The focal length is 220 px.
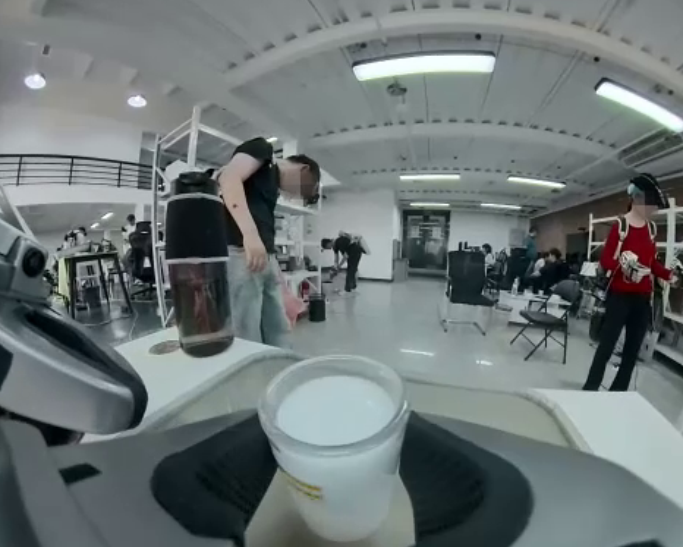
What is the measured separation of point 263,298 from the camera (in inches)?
44.54

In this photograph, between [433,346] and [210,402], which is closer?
[210,402]

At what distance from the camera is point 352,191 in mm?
5730

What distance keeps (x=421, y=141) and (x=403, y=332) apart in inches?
129.99

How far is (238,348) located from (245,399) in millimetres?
134

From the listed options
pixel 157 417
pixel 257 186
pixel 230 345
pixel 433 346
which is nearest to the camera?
pixel 157 417

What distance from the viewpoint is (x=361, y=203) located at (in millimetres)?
5690

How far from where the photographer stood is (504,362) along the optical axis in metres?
1.64

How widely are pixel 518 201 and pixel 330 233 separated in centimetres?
516.1

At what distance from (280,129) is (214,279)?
347.3 cm

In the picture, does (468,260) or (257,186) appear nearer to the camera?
(257,186)

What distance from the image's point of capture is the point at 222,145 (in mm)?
1726

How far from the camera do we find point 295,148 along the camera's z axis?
328.5cm

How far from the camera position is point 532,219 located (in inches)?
196.04

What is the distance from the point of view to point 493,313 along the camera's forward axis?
100.52 inches

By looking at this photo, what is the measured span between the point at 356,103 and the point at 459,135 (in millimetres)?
1583

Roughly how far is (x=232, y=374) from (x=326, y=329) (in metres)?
2.41

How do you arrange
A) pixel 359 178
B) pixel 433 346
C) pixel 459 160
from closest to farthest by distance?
pixel 433 346 < pixel 459 160 < pixel 359 178

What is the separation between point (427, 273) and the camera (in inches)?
220.79

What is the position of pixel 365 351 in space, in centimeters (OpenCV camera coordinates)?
(23.1, 73.3, 200.8)

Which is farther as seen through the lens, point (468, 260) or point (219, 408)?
point (468, 260)

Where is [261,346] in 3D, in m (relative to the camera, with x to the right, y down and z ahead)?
(-0.126, 0.113, 0.325)

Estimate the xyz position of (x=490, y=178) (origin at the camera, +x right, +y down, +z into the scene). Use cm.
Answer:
(333.1, -224.3, 439.1)
